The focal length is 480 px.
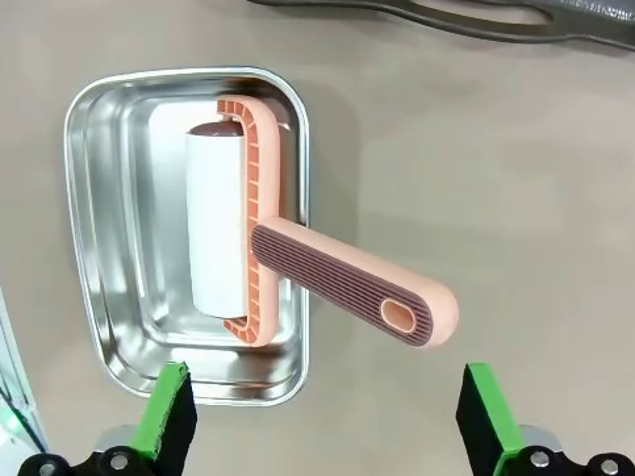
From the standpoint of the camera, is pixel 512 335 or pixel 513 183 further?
pixel 512 335

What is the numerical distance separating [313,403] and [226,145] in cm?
19.6

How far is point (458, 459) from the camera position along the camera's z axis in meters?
0.342

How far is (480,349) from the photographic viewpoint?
0.309 metres

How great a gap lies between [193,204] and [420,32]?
0.158 meters

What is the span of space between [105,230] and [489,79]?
24.2 centimetres

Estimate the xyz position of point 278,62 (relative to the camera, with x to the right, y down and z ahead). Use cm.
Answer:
(-2.3, -10.0, 26.0)

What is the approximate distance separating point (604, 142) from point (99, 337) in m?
0.331

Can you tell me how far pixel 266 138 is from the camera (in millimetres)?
222

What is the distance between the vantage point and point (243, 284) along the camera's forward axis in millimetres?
252

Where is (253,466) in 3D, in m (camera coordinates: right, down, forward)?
(-0.053, 0.183, 0.352)

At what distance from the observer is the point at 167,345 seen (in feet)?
1.005

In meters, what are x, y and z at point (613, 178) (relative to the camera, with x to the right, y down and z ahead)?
(0.192, -0.041, 0.268)

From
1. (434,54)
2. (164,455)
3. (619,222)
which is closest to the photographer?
(164,455)

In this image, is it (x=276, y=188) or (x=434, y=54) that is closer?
(x=276, y=188)

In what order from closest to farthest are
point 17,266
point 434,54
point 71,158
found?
point 71,158 → point 434,54 → point 17,266

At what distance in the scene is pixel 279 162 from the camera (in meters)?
0.229

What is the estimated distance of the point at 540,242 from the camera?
28.4 centimetres

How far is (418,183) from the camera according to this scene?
277mm

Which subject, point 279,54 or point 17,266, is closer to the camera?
point 279,54

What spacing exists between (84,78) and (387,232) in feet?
0.703

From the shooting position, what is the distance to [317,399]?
1.074 ft
